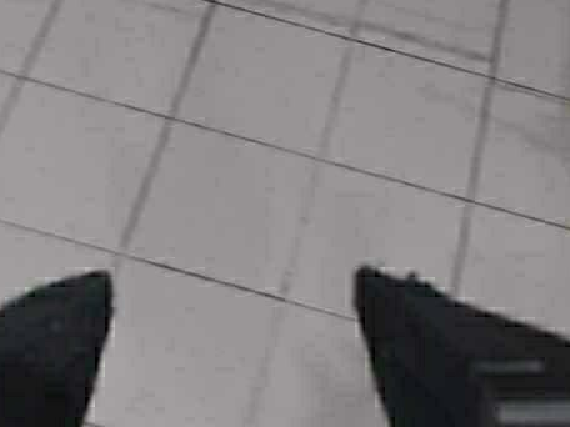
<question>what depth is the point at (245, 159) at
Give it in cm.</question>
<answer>roughly 146.8 cm</answer>
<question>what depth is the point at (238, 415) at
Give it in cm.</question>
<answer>roughly 128.2 cm</answer>
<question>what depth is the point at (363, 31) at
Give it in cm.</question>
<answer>roughly 159.3 cm</answer>
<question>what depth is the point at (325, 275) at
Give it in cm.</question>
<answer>roughly 140.1 cm</answer>
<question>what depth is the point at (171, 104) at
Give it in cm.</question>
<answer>roughly 148.6 cm</answer>
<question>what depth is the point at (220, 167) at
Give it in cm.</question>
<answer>roughly 145.3 cm</answer>
